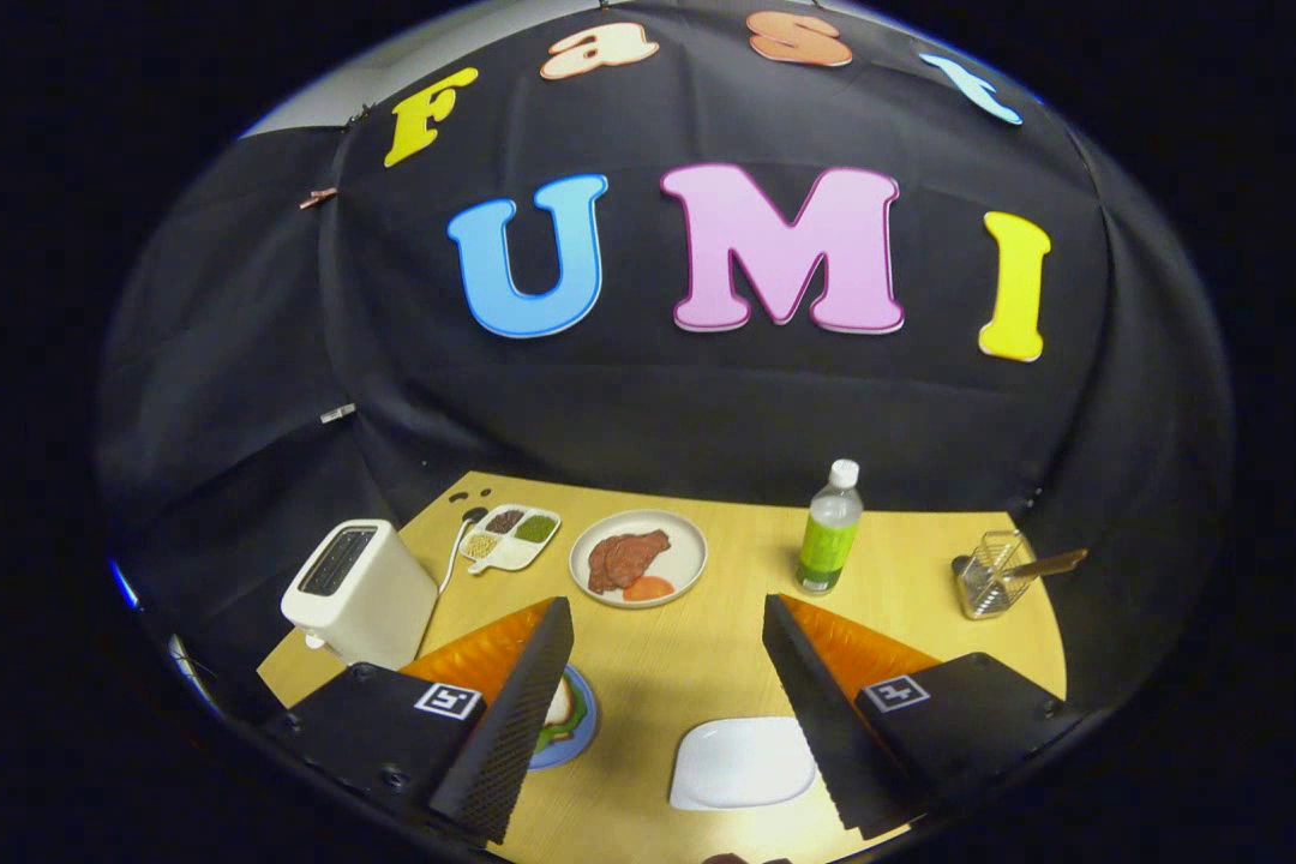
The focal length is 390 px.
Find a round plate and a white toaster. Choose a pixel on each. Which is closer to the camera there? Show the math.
Round plate: at (678, 562), depth: about 54.4 cm
White toaster: at (358, 601), depth: about 30.1 cm
Compare the depths: 30.1 < 54.4
Answer: white toaster
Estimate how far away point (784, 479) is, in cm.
69.0
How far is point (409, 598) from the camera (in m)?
0.401
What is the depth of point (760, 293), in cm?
53.0
